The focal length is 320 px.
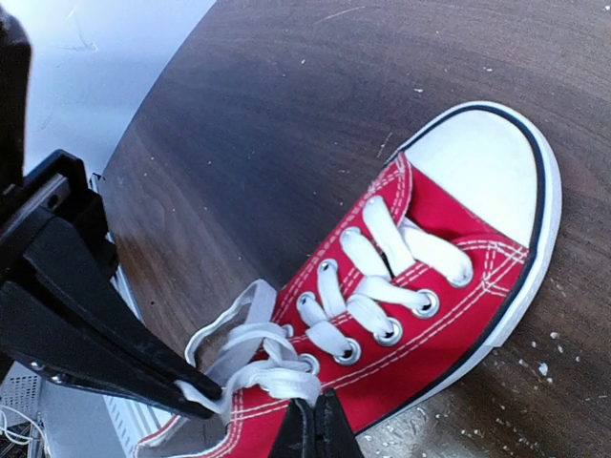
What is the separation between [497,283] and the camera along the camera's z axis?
0.327 ft

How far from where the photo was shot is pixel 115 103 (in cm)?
49.8

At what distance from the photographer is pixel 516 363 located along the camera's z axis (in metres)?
0.114

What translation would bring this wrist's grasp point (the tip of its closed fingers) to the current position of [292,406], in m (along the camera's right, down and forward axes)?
(-0.006, -0.006, -0.015)

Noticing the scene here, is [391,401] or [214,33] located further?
[214,33]

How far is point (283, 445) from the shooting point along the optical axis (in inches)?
2.41

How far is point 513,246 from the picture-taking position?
3.84 inches

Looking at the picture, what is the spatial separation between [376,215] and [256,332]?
0.063 metres

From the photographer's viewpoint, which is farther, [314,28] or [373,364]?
[314,28]

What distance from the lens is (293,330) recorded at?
4.86 inches

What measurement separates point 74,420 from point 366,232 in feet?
1.692

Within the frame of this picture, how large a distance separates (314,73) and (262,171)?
3.63 inches

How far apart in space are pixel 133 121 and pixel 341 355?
1.801ft

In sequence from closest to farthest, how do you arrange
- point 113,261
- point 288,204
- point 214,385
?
point 214,385 < point 113,261 < point 288,204

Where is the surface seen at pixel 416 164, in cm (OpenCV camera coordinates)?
(4.3, -2.5, 12.4)

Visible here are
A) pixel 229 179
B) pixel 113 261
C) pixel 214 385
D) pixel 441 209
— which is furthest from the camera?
pixel 229 179

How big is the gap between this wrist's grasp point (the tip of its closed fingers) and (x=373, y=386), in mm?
25

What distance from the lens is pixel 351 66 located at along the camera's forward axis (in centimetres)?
22.5

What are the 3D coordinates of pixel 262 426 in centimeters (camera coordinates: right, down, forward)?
(-1.9, 7.7, 10.7)

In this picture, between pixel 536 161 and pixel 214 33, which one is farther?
pixel 214 33

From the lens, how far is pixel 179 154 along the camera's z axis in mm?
334

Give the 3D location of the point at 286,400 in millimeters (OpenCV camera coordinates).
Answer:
(-8, 62, 105)

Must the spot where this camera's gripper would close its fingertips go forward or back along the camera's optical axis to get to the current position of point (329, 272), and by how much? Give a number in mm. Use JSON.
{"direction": "forward", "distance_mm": 34}

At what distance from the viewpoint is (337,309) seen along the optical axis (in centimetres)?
11.7

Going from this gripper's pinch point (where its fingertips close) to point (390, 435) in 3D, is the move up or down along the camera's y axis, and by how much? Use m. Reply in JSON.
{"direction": "down", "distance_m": 0.049}

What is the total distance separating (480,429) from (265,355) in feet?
0.339

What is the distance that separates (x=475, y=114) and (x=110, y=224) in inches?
18.15
